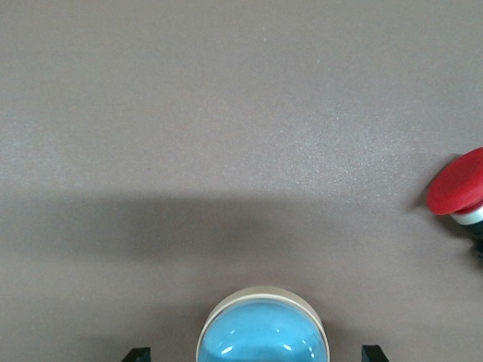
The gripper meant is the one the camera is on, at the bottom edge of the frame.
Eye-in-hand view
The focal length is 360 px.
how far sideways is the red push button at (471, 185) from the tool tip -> My estimate is 8.5 cm to the right.
